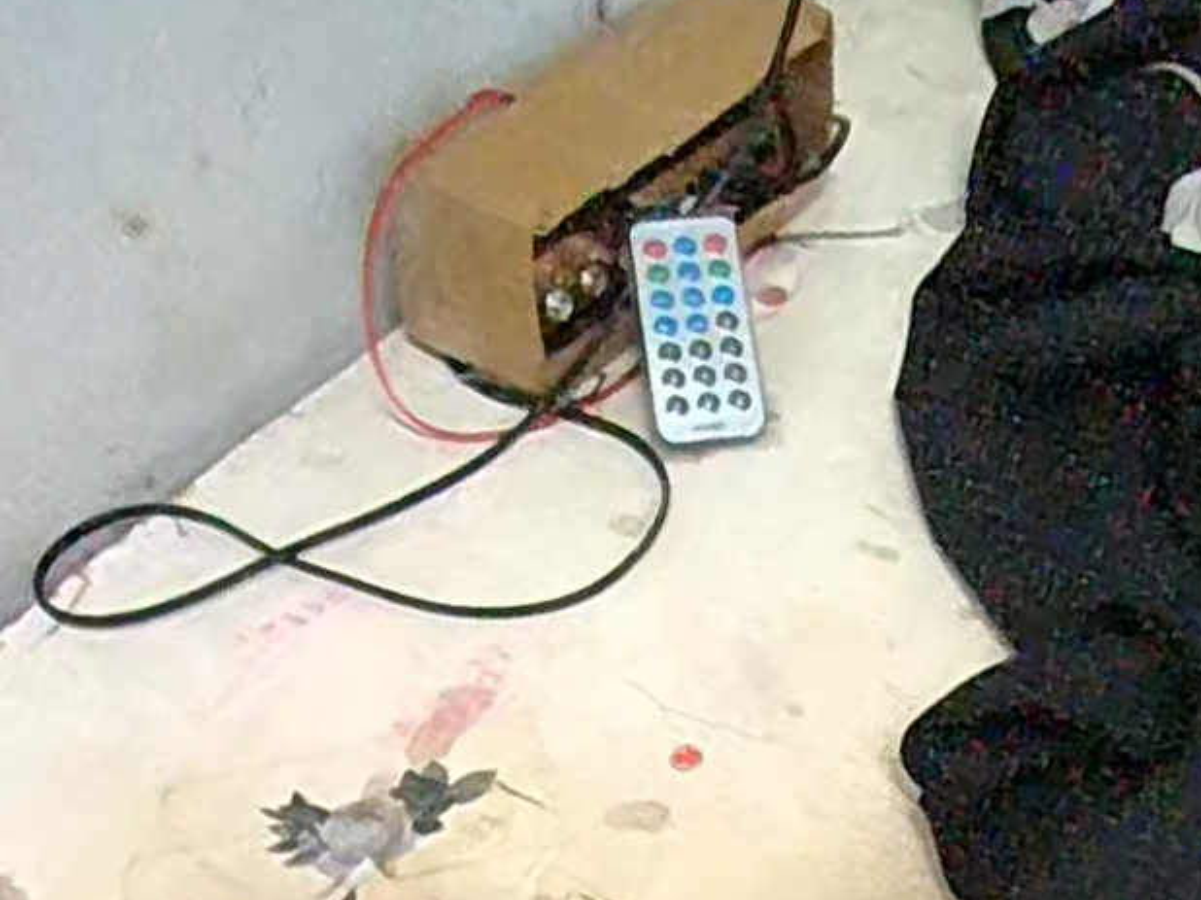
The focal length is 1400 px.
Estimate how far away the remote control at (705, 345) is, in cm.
49.6
